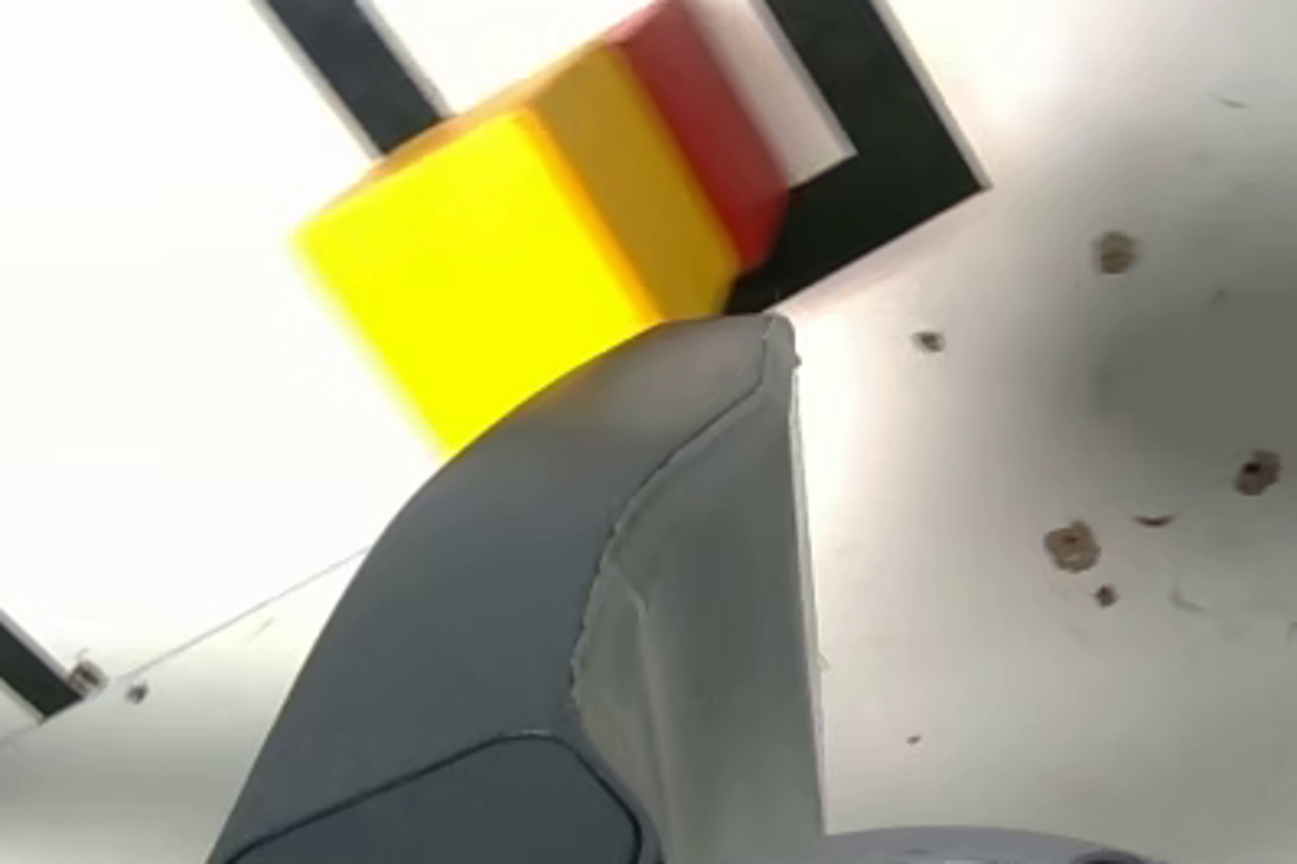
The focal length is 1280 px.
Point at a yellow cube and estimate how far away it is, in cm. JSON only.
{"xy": [539, 229], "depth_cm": 16.0}
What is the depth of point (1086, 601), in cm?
27.3
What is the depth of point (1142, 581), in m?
0.269
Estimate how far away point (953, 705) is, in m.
0.292
